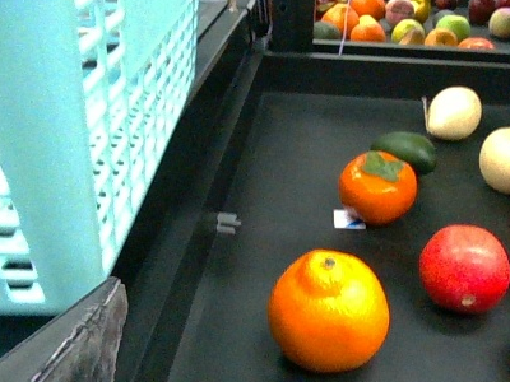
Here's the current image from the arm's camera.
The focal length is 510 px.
Width across the orange at pixel (329, 310), please.
A) 167 mm B) 472 mm C) 100 mm D) 281 mm
C
Report the depth value at the orange at pixel (329, 310).
A) 394 mm B) 618 mm C) 968 mm D) 1517 mm
A
Tell me how far it is between the turquoise basket at pixel (17, 71) and the orange at pixel (329, 310).
A) 288 mm B) 54 mm C) 165 mm D) 94 mm
A
